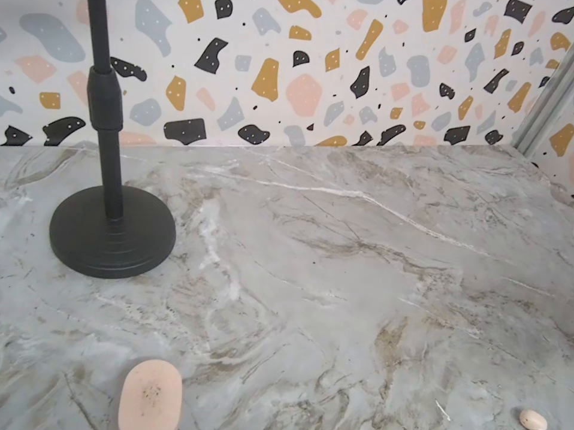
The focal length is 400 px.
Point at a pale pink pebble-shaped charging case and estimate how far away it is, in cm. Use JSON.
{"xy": [150, 415], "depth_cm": 26.6}
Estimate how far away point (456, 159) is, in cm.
68.9
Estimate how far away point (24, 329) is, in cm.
31.5
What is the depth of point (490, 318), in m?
0.44
